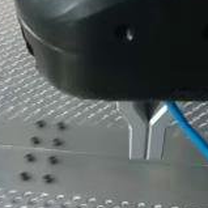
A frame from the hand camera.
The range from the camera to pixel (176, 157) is 52 centimeters.
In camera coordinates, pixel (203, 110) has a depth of 58 centimeters.
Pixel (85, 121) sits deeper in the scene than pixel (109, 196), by 9 centimeters.
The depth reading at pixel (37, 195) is 48 centimeters.
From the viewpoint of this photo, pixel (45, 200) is 48 centimeters away.
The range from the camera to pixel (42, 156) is 53 centimeters.
